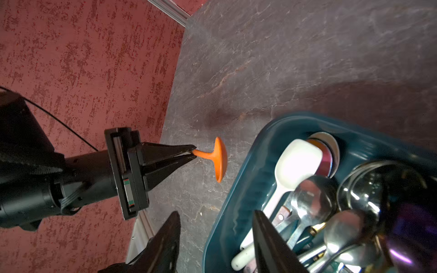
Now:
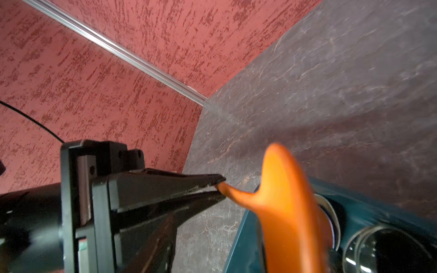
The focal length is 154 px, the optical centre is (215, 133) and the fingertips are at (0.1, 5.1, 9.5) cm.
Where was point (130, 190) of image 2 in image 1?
[148, 155]
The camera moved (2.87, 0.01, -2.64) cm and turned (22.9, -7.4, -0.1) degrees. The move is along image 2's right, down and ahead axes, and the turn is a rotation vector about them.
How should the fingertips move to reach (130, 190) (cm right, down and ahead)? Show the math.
Same point in image 1: (148, 155)
Lens distortion: small
Without the rotation = (148, 155) rotated by (-22.9, 7.4, 0.1) degrees = (163, 222)
Disparity in x = 163 - 130 = 33 px
Pixels from centre = 163 - 215 = -52 px
Depth = (focal length · move right - pixels from centre · move ahead) / disparity = (154 · 2.87 - (-52) · (-2.64)) / 33 = (441.98 - 137.28) / 33 = 304.7 / 33 = 9.2 cm
Right of the camera ≈ -5.1 cm
Down from the camera ≈ 3.2 cm
Offset = (right, down, depth) - fingertips = (-5.1, 3.2, 9.2) - (0.1, 5.1, 9.5) = (-5.2, -1.9, -0.3) cm
Between the fingers? no
